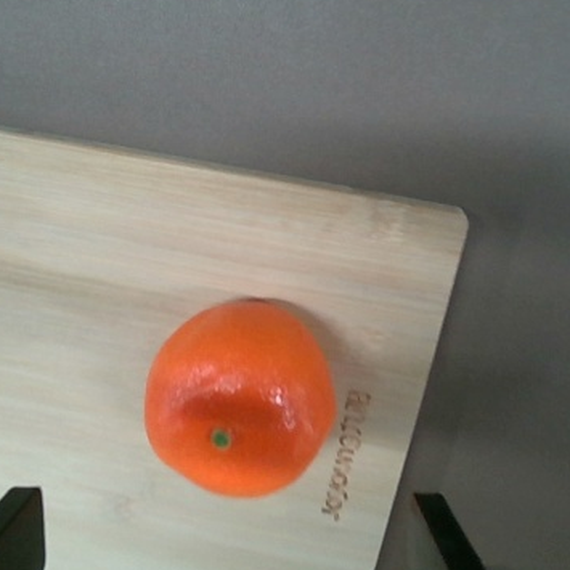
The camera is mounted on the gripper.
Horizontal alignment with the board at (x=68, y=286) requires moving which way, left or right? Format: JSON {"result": "left"}
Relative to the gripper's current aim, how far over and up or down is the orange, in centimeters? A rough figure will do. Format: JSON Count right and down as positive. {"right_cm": 0, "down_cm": -2}
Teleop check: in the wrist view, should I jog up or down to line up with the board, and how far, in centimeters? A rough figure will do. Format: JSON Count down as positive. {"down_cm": -5}
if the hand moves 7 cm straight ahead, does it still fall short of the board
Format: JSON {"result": true}
